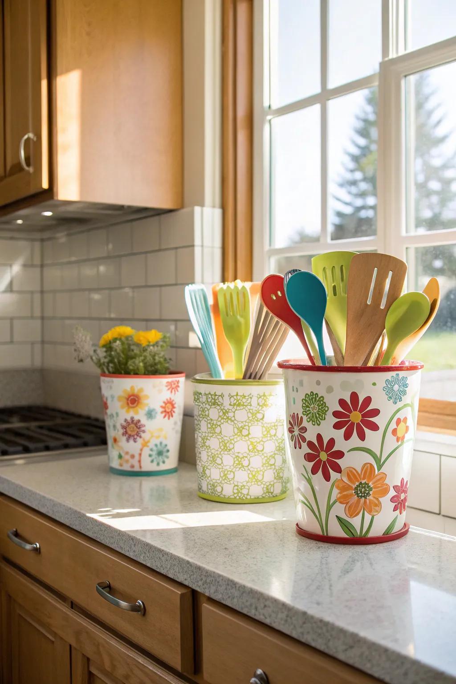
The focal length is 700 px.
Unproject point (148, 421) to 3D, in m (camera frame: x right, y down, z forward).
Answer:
(-0.18, 0.18, 1.59)

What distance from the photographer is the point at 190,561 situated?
40.0 inches

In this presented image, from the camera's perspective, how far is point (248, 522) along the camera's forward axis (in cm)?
121

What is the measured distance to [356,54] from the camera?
159 cm

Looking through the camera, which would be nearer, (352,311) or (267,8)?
(352,311)

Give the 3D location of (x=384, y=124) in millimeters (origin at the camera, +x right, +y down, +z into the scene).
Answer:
(331, -459, 1483)

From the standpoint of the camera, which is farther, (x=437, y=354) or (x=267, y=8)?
(x=267, y=8)

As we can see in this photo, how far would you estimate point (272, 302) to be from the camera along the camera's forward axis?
1.18 m

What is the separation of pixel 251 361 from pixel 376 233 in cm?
42

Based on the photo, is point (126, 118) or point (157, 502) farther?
point (126, 118)

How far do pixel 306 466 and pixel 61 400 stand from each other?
162 cm

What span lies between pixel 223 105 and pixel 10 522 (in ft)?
3.84

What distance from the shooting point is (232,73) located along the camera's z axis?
6.08 feet

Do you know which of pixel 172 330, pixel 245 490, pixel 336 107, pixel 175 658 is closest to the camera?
pixel 175 658

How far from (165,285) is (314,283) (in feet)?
3.07

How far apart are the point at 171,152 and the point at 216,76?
231mm

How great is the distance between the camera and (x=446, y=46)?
135 centimetres

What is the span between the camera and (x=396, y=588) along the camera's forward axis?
90 centimetres

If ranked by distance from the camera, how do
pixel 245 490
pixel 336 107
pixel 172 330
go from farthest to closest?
pixel 172 330
pixel 336 107
pixel 245 490

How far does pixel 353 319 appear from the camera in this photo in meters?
1.08

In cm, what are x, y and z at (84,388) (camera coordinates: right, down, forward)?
(-49, 16, 240)

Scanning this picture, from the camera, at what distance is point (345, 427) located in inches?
41.1

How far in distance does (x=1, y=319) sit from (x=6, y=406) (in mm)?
325
